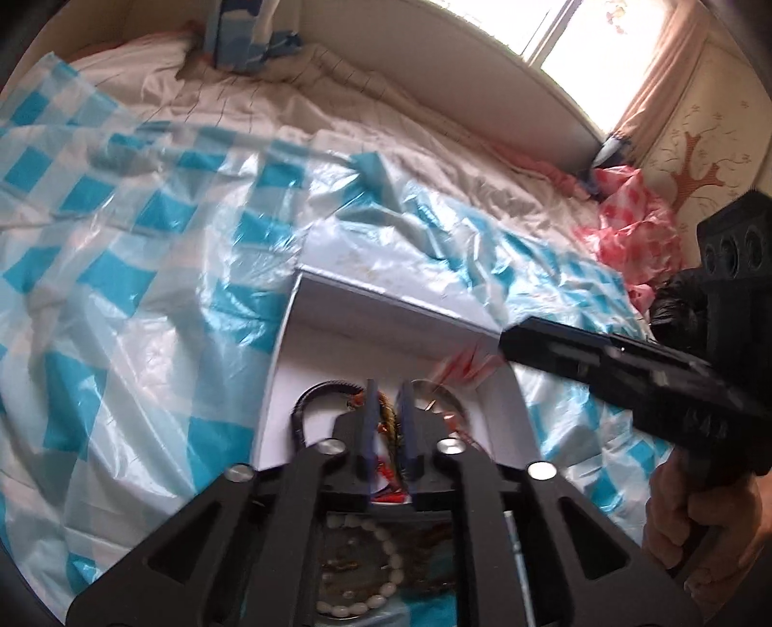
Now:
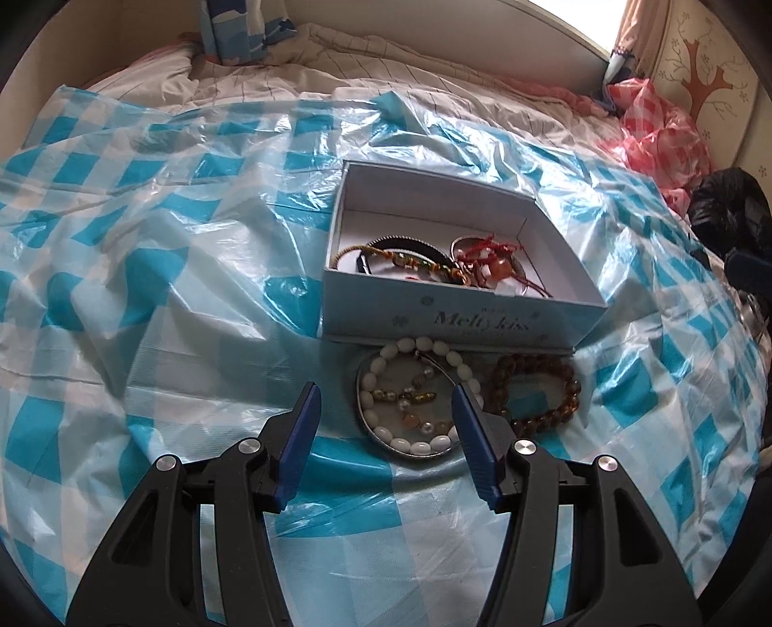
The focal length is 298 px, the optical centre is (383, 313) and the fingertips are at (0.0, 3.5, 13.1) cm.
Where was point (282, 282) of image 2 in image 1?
[206, 427]
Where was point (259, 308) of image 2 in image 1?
[178, 474]
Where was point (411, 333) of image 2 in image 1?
[341, 509]
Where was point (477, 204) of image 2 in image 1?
[438, 337]
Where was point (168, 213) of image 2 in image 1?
[90, 300]
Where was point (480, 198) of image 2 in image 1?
[443, 332]
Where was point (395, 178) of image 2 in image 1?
[348, 299]
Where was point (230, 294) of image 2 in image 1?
[148, 449]
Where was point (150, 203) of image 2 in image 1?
[82, 257]
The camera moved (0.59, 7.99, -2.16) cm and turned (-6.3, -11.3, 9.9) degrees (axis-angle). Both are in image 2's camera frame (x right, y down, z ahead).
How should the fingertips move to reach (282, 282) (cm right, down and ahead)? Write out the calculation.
Match in image 1: (206, 427)
Lens distortion: too large to triangulate
Estimated depth ~ 18.0 cm
Right of the camera ~ -6.4 cm
Down from the camera ~ -2.0 cm
From the fingertips = (right, down, depth) - fingertips = (-6.4, -2.0, 18.0) - (0.0, 3.5, 13.1) = (-6.4, -5.5, 4.9) cm
Would closing now pinch that exact spot? no
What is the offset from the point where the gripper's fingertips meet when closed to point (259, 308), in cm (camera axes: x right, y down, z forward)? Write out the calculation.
Match in image 1: (178, 474)
Lens distortion: too large to triangulate
Estimated depth ~ 14.3 cm
Right of the camera ~ -6.4 cm
Down from the camera ~ -0.3 cm
From the fingertips = (right, down, depth) - fingertips = (-6.4, -0.3, 14.3) - (0.0, 3.5, 13.1) = (-6.4, -3.8, 1.2) cm
Would closing now pinch that exact spot? no
